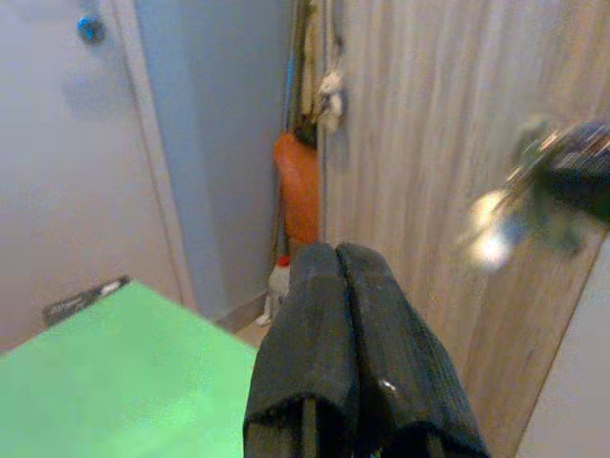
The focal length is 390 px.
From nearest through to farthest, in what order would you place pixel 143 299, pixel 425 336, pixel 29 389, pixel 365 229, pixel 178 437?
pixel 425 336 < pixel 178 437 < pixel 29 389 < pixel 143 299 < pixel 365 229

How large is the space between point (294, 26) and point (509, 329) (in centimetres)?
89.2

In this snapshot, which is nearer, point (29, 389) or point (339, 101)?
point (29, 389)

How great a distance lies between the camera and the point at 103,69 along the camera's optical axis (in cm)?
80.2

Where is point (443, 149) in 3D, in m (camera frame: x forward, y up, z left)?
(0.673, 0.139, -0.233)

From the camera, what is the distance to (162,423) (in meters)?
0.414

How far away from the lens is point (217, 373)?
18.69 inches

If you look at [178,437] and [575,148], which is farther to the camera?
[178,437]

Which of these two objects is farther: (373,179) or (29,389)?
(373,179)

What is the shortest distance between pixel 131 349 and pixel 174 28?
27.79 inches

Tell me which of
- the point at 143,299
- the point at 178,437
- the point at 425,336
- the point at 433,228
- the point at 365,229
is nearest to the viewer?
the point at 425,336

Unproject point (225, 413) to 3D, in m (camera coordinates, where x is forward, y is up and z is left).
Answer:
(0.421, -0.200, 0.091)

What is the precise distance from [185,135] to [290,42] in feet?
1.318

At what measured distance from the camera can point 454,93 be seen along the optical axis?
24.66 inches

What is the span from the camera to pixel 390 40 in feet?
2.209

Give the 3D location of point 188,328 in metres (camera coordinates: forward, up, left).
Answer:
(0.553, -0.142, 0.173)

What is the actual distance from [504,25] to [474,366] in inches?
24.47

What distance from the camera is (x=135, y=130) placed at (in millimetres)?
884

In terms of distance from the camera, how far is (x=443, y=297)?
0.781 meters

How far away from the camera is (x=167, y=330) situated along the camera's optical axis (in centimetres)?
55.1

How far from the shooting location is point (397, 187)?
0.769 meters

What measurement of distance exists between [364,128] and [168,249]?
1.986 ft

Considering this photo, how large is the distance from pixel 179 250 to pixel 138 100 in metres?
0.394
